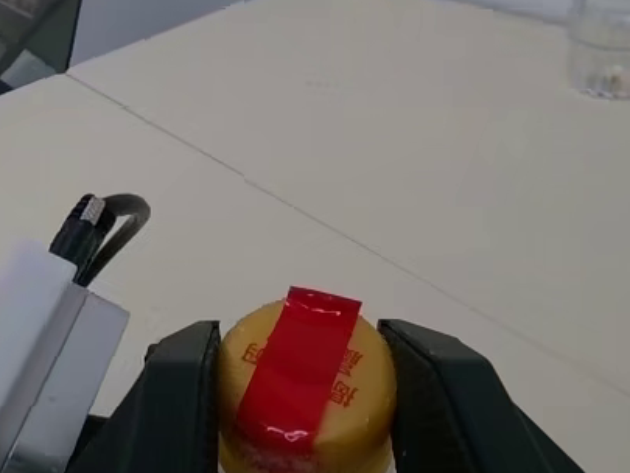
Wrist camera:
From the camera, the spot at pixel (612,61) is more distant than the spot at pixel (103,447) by 437 mm.
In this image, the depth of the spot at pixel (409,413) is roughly 84 mm.
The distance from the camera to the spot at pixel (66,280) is 108 mm.
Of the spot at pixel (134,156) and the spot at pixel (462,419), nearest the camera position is the spot at pixel (462,419).
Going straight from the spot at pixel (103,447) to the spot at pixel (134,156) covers 436 mm.
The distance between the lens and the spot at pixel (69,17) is 800 mm.
